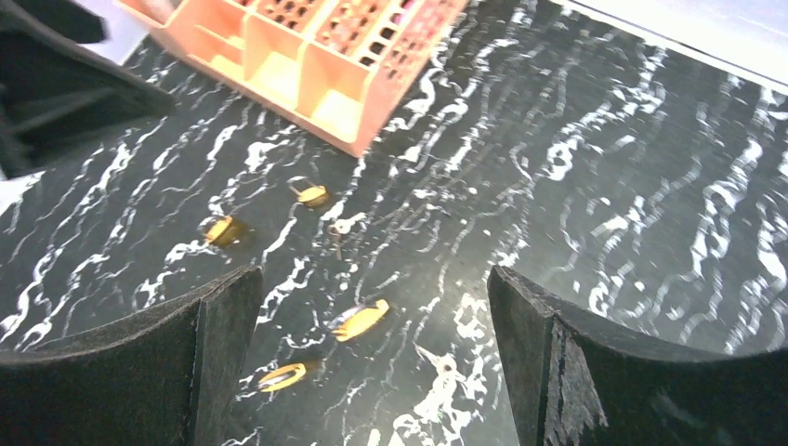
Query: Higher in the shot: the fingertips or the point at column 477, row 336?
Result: the fingertips
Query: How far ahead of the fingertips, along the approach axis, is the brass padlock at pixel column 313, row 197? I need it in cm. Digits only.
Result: 22.2
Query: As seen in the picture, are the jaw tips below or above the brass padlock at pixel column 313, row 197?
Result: below
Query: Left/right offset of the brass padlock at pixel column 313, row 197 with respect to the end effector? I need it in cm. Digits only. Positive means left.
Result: 7.6
